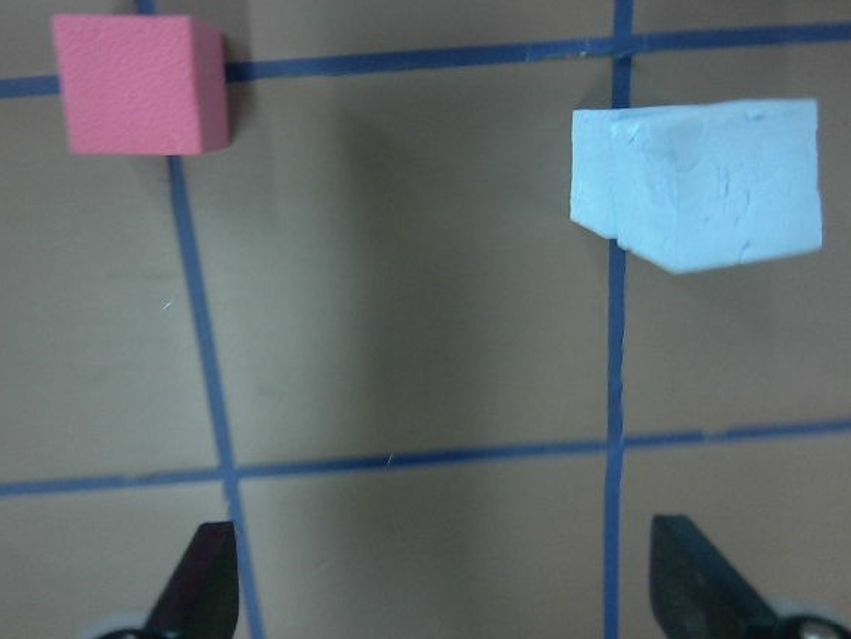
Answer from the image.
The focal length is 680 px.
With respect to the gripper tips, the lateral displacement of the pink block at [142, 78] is 4.7 inches to the left.
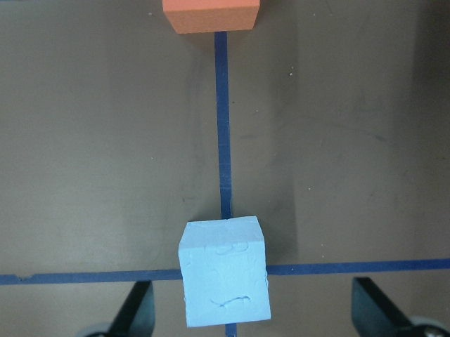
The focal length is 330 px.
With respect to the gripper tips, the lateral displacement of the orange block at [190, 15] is 1.4 inches to the left.
